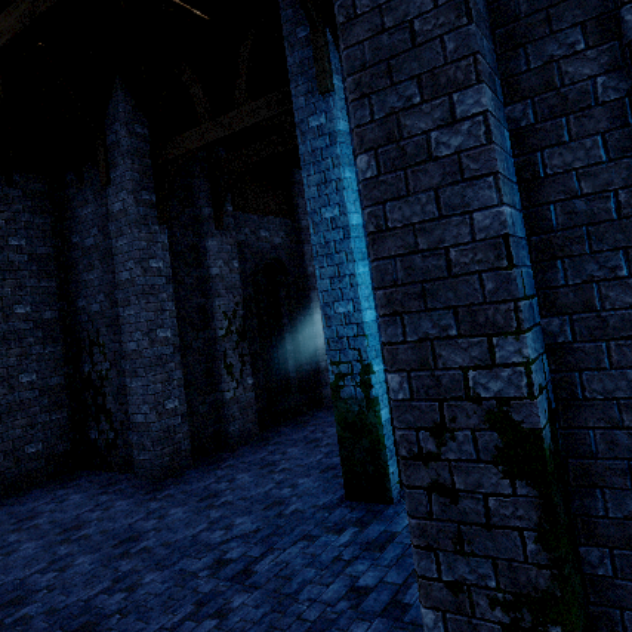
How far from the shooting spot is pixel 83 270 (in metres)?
11.9

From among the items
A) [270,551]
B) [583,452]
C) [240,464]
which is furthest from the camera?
[240,464]

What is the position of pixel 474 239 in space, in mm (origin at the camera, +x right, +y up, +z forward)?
(996, 487, 2828)

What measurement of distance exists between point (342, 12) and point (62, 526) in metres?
8.97

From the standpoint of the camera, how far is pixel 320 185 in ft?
24.0

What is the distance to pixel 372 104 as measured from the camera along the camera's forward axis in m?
3.15

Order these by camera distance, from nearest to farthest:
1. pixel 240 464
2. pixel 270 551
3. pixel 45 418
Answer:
pixel 270 551 → pixel 240 464 → pixel 45 418

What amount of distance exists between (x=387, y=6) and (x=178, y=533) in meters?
7.34

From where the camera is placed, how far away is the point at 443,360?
303 centimetres

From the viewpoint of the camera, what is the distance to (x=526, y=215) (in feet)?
10.1

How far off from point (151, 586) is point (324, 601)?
2.24 meters

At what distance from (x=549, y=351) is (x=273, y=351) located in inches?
455

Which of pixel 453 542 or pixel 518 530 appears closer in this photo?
pixel 518 530

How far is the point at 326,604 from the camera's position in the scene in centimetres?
514

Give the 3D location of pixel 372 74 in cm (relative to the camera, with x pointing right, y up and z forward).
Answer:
(40, 169, 313)

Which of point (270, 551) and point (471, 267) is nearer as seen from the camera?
point (471, 267)

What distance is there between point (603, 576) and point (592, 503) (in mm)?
457

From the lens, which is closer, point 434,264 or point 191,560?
point 434,264

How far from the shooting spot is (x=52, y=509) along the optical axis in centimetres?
971

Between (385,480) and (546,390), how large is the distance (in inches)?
180

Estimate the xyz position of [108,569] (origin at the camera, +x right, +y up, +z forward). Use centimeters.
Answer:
(-262, -322, 684)

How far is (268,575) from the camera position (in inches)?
233

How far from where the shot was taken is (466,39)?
2719 millimetres
